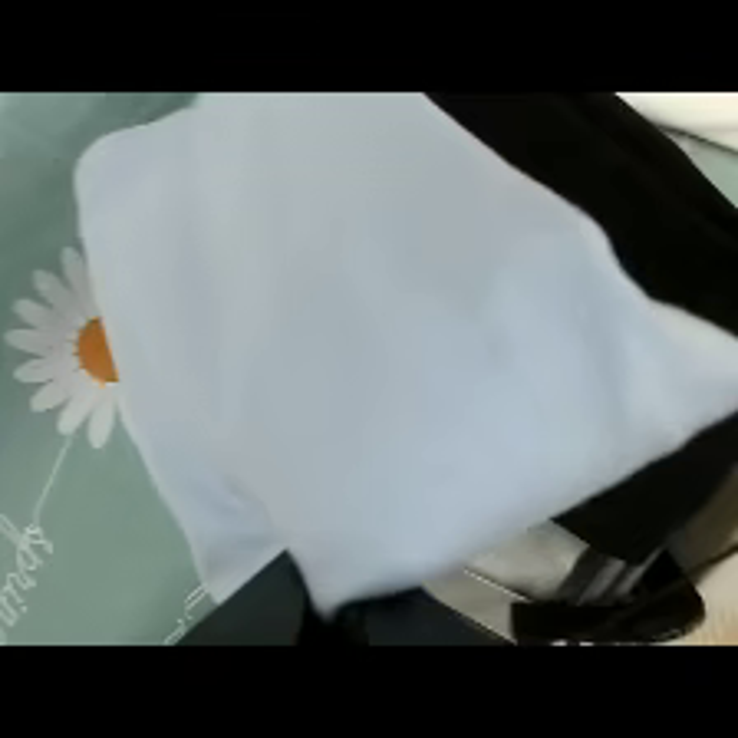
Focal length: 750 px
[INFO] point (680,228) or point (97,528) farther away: point (97,528)
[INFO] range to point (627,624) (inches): 19.4
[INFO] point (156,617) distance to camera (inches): 20.1
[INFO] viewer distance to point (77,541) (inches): 19.6
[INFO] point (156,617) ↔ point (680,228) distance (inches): 15.8
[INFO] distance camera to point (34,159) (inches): 17.3
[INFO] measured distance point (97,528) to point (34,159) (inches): 9.1
